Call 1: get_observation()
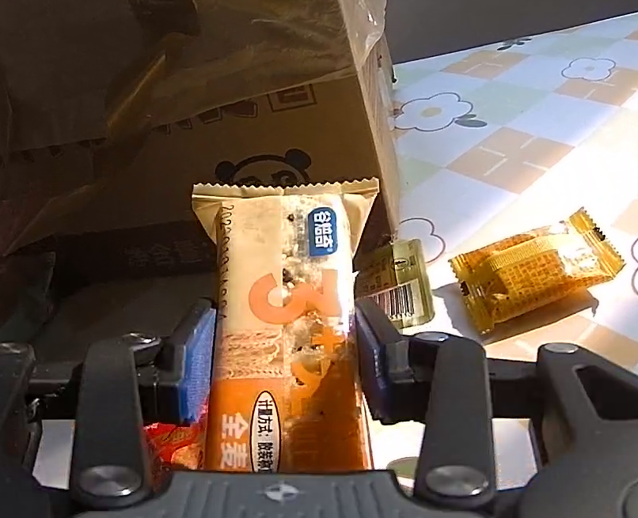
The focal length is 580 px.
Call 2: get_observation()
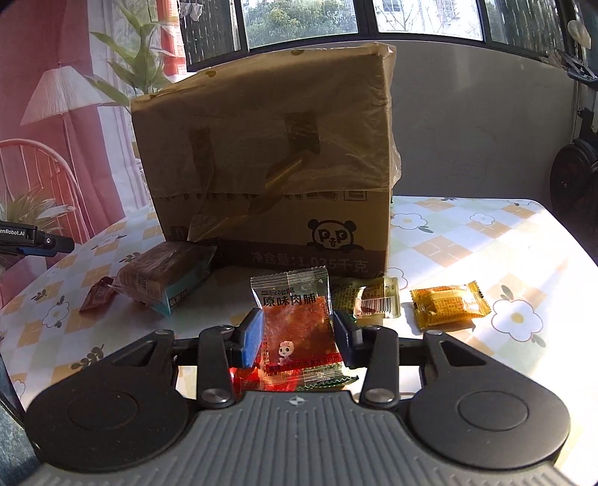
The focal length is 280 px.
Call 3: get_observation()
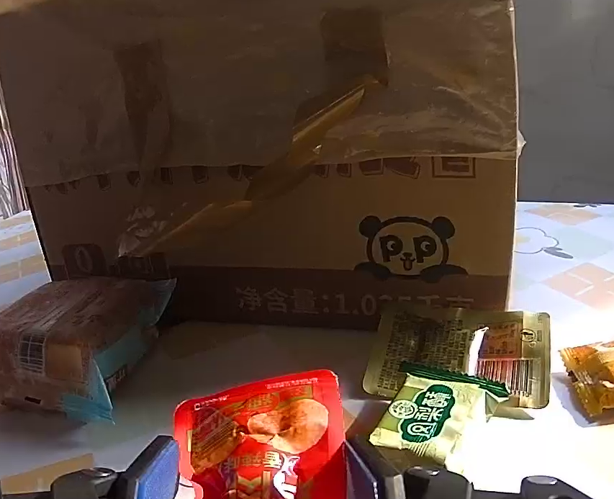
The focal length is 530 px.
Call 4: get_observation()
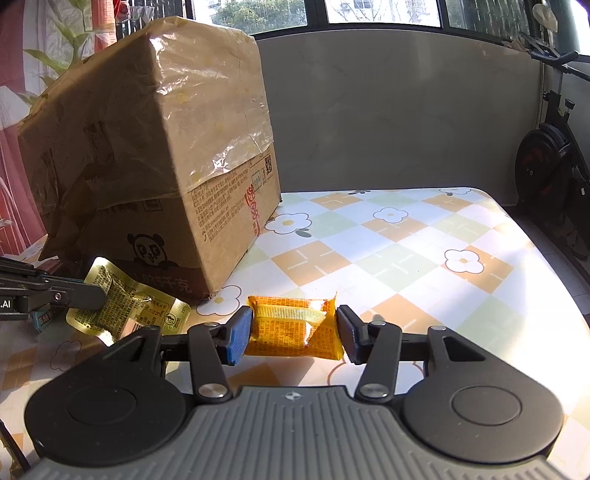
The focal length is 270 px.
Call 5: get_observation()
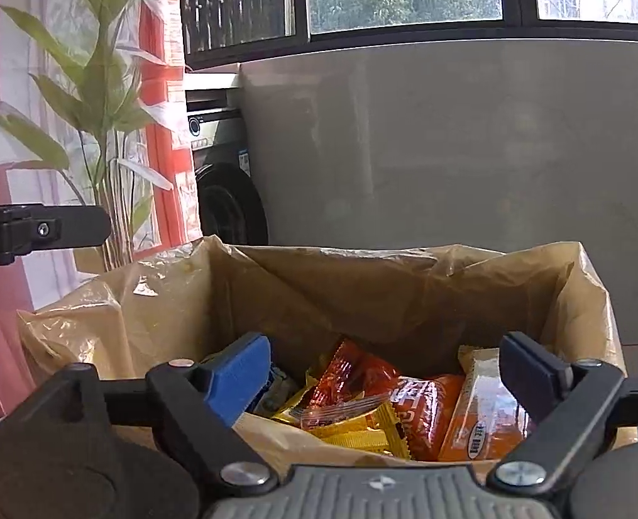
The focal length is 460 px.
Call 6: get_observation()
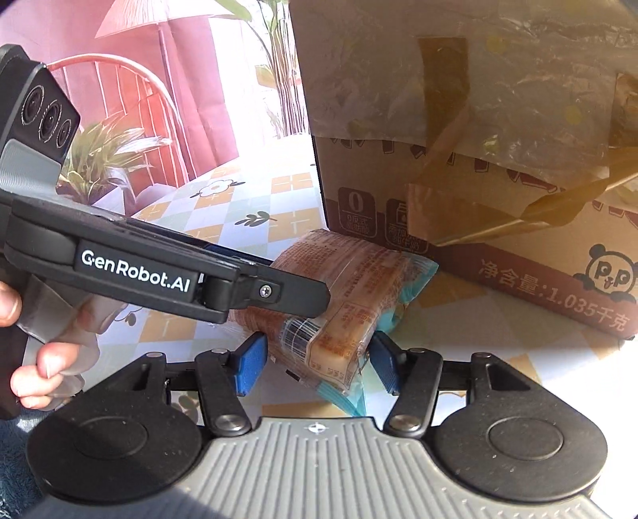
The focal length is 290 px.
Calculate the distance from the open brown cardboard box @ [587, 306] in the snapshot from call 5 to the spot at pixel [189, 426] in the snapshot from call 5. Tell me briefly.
It's about 198 millimeters.
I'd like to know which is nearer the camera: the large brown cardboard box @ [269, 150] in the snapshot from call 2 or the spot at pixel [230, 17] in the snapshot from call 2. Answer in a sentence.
It looks like the large brown cardboard box @ [269, 150] in the snapshot from call 2 is nearer.
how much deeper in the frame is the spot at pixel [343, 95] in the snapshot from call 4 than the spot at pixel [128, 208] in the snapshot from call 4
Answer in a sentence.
The spot at pixel [343, 95] in the snapshot from call 4 sits 1029 millimeters further back.
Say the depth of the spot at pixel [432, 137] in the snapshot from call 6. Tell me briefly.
Estimated at 157 millimeters.
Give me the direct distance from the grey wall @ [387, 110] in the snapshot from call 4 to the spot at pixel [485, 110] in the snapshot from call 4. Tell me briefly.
I'd say 586 millimeters.
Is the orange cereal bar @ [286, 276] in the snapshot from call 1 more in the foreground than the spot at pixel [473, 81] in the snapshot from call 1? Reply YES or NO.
YES.
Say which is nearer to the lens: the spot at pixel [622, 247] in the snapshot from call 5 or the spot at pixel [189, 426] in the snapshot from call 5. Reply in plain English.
Looks like the spot at pixel [189, 426] in the snapshot from call 5.
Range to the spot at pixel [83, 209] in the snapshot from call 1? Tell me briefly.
It's roughly 301 millimeters from the lens.
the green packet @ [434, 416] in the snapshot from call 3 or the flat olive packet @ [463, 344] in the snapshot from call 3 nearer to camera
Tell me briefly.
The nearer one is the green packet.
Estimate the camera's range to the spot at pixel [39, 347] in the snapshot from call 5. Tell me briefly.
Approximately 213 millimeters.
